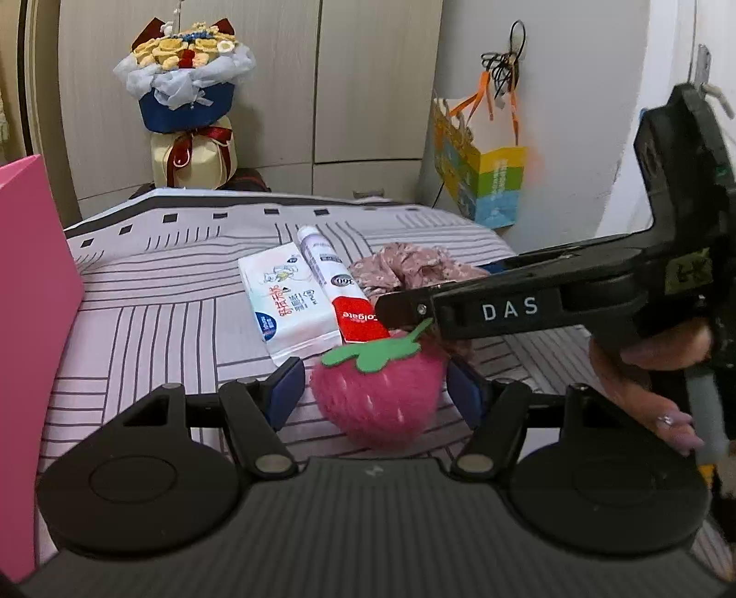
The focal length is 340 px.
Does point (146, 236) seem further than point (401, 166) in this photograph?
No

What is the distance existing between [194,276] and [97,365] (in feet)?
0.340

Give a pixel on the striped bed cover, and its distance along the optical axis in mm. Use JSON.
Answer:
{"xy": [152, 331], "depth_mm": 191}

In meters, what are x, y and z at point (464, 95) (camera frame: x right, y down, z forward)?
(0.256, -0.538, 0.772)

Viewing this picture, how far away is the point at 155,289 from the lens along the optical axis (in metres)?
0.222

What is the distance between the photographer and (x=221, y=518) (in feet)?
0.147

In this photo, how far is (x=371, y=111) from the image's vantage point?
0.864 metres

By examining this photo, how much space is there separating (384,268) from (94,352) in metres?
0.201

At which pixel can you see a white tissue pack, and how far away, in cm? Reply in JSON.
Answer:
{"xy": [290, 304], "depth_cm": 18.8}

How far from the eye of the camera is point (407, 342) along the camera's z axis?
0.151m

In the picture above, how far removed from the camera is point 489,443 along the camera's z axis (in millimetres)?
68

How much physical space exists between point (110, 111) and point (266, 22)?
0.454 m

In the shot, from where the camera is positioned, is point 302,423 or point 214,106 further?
point 214,106

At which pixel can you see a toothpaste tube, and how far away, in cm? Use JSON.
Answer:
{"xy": [336, 285], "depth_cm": 20.5}

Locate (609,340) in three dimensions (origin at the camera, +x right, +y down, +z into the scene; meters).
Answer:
(0.092, 0.017, 0.107)

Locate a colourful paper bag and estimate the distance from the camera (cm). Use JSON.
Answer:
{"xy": [488, 184], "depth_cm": 59.4}

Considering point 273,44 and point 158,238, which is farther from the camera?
point 273,44

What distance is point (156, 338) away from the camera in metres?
0.188

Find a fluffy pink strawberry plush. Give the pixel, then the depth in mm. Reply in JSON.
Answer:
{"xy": [382, 396], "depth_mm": 134}

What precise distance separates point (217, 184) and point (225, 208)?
0.388 meters

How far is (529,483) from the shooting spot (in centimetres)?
5.2

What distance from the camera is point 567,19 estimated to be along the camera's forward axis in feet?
1.269
